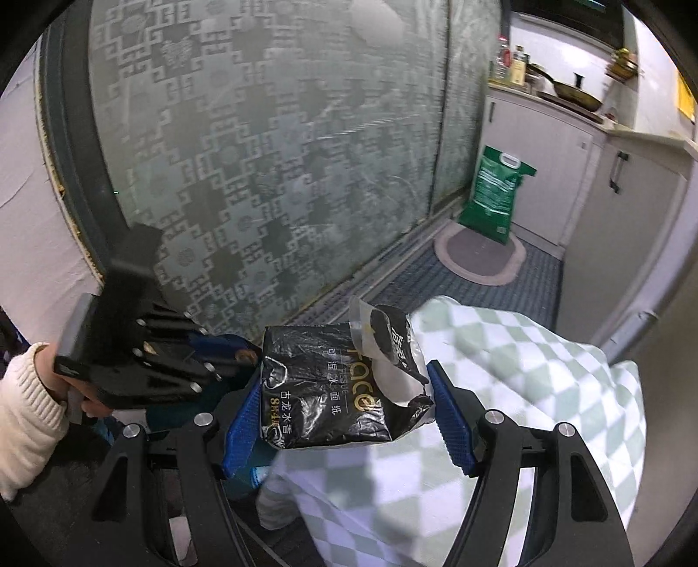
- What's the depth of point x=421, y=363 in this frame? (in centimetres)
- It's about 10.7 cm away.
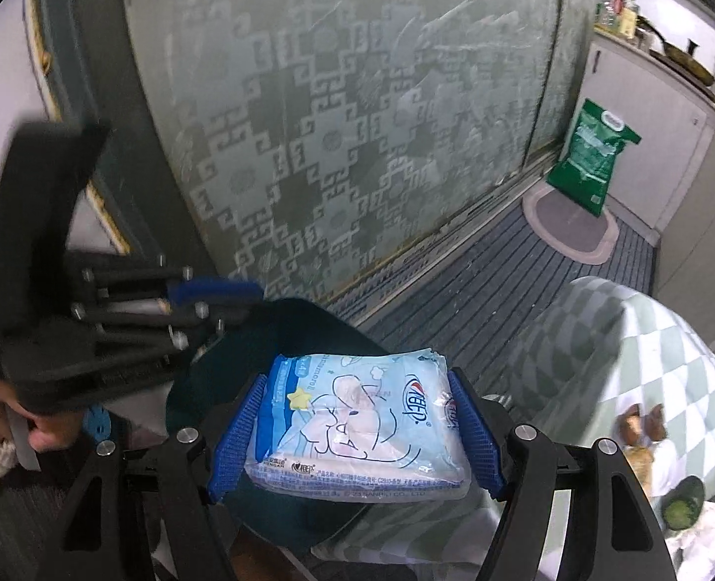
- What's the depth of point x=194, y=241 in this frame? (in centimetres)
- It's about 26.1 cm away.
